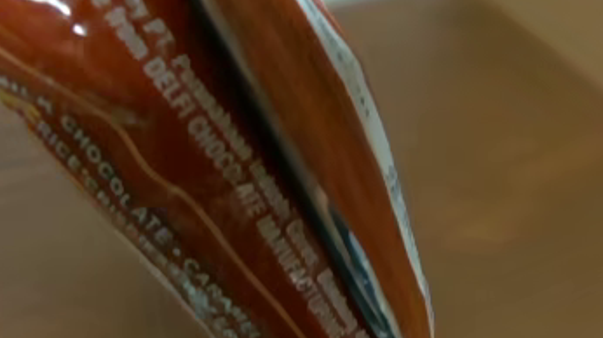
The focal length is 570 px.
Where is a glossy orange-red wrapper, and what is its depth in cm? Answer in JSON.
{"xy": [143, 21], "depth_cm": 5.5}
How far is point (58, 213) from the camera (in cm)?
41.8
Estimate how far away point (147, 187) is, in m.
0.06
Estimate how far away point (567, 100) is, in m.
0.58
